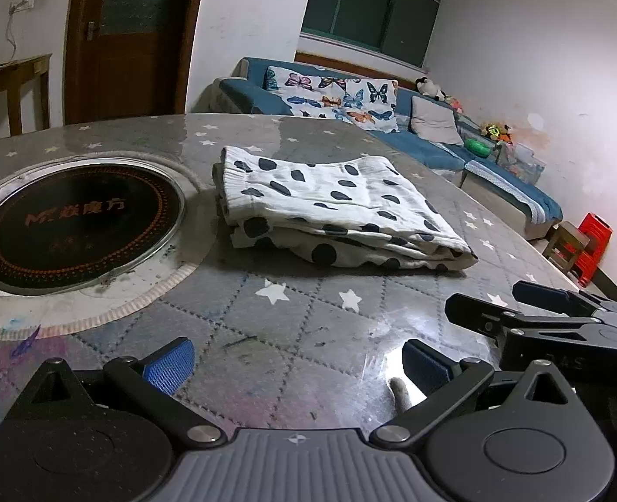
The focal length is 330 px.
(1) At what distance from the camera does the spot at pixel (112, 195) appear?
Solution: 0.295 meters or so.
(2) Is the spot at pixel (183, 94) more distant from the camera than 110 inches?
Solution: No
